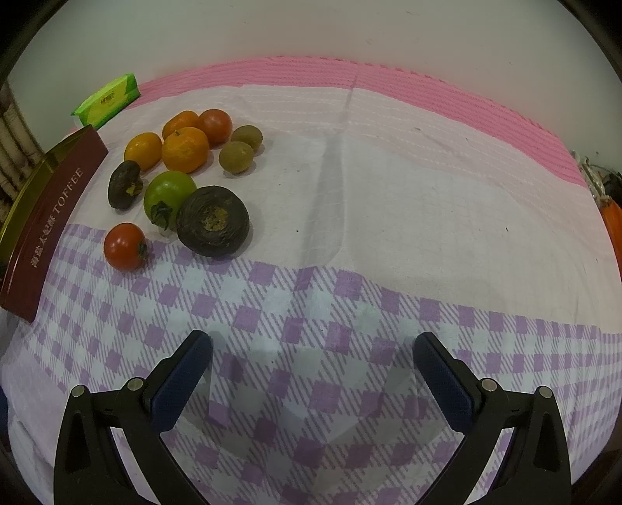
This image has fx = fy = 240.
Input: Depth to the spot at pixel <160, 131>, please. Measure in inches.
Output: 8.0 in.
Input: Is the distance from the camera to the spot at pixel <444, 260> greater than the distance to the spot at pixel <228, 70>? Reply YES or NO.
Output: NO.
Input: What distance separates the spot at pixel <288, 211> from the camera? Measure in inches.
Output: Somewhere near 5.8 in.
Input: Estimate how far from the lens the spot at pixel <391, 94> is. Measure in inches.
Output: The camera is 9.3 in from the spot at pixel <391, 94>.
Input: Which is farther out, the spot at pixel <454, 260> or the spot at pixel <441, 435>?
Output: That's the spot at pixel <454, 260>.
